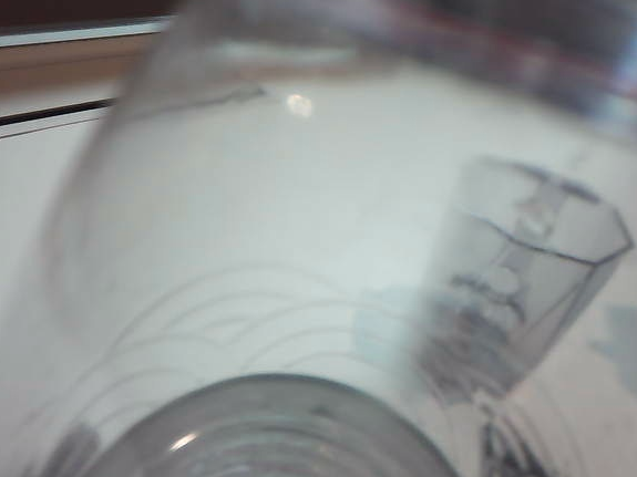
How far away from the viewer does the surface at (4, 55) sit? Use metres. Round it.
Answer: The camera is 0.47 m from the surface at (4, 55).
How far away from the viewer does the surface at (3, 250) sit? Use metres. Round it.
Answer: The camera is 0.28 m from the surface at (3, 250).
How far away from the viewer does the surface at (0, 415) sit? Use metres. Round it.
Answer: The camera is 0.21 m from the surface at (0, 415).
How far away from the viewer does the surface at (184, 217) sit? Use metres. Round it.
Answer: The camera is 0.36 m from the surface at (184, 217).
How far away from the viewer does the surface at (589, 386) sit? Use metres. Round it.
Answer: The camera is 0.27 m from the surface at (589, 386).
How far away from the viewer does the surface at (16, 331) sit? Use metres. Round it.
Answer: The camera is 0.24 m from the surface at (16, 331).
